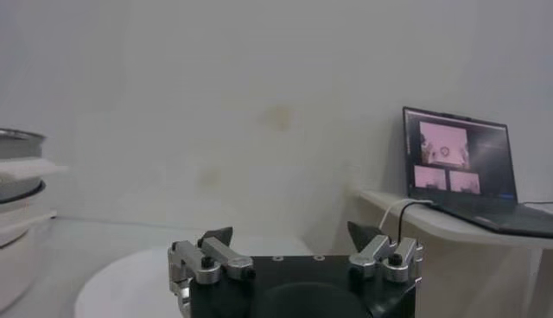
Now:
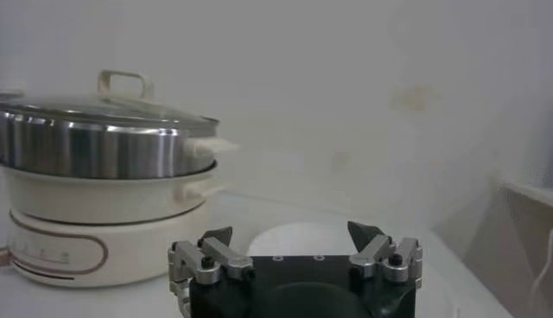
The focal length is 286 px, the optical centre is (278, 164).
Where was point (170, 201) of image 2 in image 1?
out of view
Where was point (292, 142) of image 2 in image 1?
[157, 159]
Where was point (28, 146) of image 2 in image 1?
out of view
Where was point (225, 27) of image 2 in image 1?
[74, 28]
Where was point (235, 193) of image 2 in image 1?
[90, 219]
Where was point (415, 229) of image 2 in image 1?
[286, 239]
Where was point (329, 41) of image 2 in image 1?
[194, 56]
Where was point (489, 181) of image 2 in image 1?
[342, 191]
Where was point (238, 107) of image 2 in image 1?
[92, 120]
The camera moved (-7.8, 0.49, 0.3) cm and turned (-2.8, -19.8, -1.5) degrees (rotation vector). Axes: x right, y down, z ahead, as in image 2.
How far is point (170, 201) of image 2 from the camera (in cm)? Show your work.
Match in image 1: out of view, so can't triangulate
Estimated depth ≈ 38.0 cm
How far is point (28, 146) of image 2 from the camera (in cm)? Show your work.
Match in image 1: out of view, so can't triangulate
Estimated depth ≈ 31.2 cm
